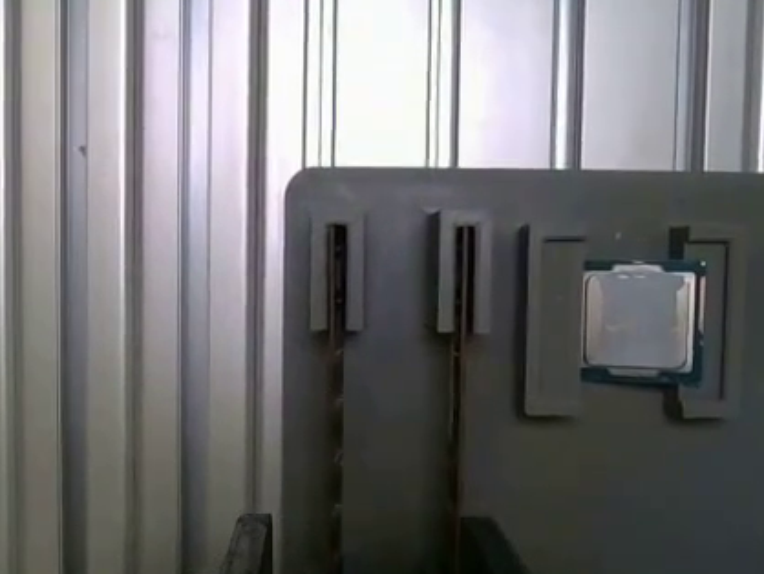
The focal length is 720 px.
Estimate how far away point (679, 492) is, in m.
0.225
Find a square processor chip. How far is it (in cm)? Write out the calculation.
Pixel: (640, 306)
Endpoints: (641, 382), (644, 261)
Size in pixels = √((644 − 641)² + (382 − 261)²) = 121 px
Actual size ≈ 3.6 cm
Depth = focal length × actual size ÷ size in pixels = 720 × 3.6 ÷ 121 = 21.4 cm
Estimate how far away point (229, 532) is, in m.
0.236
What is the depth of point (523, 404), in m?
0.225
